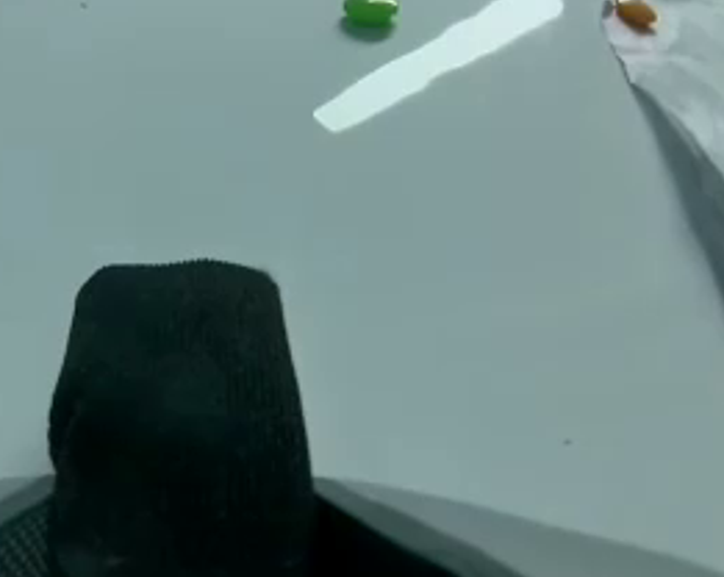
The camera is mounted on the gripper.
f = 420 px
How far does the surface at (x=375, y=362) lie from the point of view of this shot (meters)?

It's 0.132 meters away.

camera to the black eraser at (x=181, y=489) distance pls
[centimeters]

About 8.3 centimeters from the camera.

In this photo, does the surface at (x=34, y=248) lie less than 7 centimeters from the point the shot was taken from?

No.

